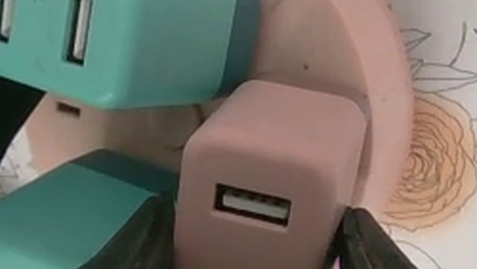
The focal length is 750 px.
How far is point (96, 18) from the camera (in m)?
0.12
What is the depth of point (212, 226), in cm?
12.3
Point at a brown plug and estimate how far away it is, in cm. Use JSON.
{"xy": [262, 195], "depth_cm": 12.3}
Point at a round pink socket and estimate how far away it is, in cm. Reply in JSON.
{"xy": [313, 4], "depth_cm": 16.1}
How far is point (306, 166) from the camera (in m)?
0.12
